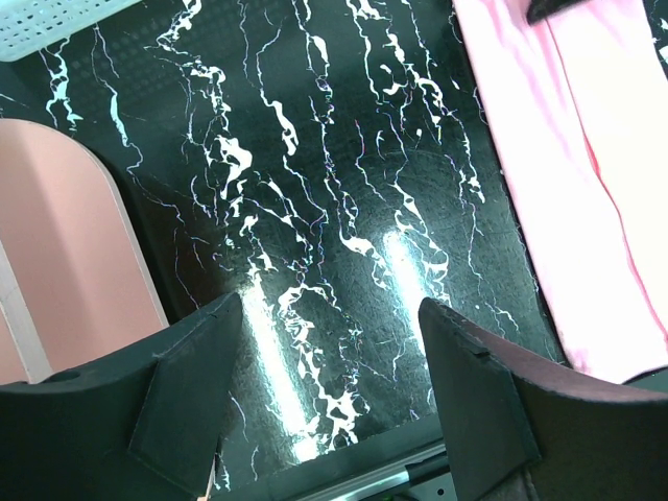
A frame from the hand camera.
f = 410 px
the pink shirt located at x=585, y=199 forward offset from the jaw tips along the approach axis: 21 cm.
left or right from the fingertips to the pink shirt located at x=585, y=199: Right.
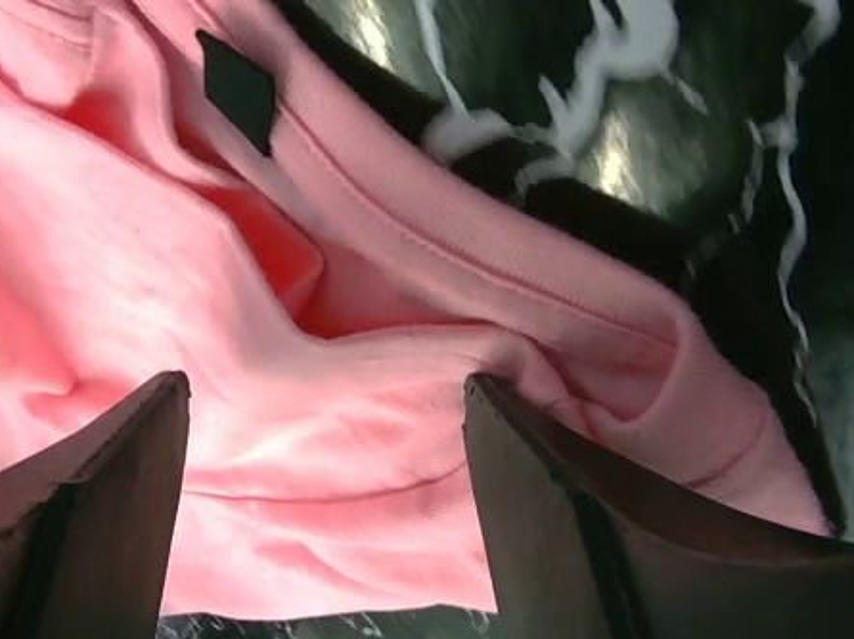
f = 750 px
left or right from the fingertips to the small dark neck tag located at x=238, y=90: Left.
